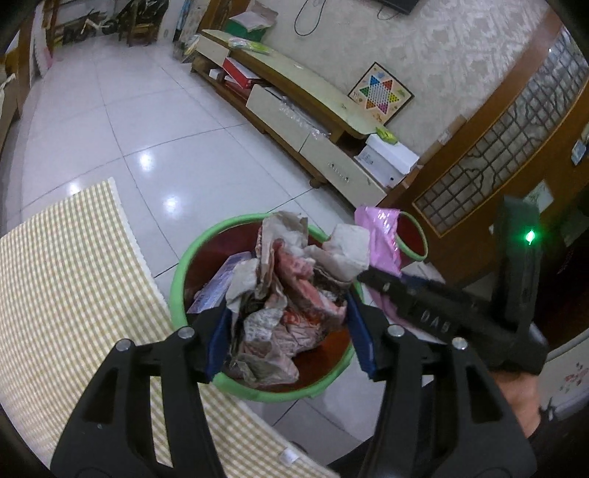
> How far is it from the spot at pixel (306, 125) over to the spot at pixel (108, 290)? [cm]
Approximately 109.3 cm
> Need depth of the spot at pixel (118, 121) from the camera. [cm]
Approximately 86.3 cm
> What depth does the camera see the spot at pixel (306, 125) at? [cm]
Approximately 105.9 cm
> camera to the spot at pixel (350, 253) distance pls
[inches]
Approximately 4.1 in
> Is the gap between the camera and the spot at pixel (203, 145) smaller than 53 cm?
No
